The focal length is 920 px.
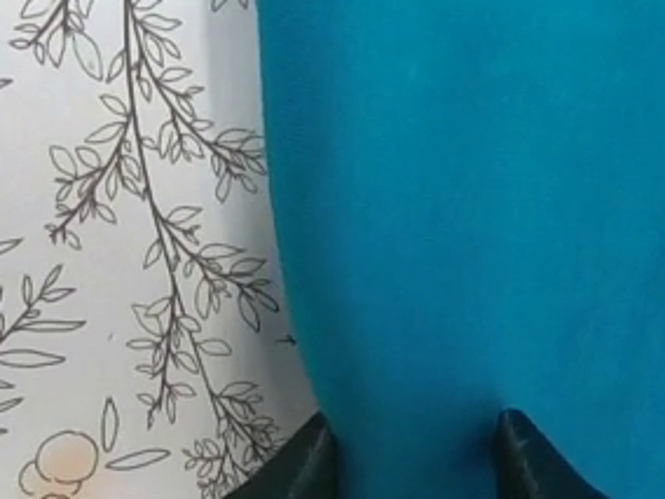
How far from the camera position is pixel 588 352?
0.473ft

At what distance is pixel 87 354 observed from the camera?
14.5 centimetres

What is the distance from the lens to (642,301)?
14.4 cm

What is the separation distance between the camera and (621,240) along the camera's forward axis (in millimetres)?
142

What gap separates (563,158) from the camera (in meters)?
0.14

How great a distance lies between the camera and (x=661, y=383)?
0.15 meters

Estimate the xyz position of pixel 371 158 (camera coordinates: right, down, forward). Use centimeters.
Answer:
(0.6, -1.3, 13.6)

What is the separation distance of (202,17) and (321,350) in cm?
5.2

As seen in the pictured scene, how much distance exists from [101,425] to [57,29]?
0.06 meters

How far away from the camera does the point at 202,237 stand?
0.474ft

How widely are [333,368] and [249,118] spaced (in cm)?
4.0

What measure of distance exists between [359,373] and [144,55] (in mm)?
57

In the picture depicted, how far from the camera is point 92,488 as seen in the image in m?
0.15

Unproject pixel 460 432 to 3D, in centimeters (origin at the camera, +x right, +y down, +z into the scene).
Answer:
(2.0, 2.9, 14.4)

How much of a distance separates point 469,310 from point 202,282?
1.64 inches

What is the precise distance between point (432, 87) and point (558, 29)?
0.069ft

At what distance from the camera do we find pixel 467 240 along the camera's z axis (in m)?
0.14

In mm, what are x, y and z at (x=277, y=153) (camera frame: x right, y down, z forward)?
(-8, -14, 139)
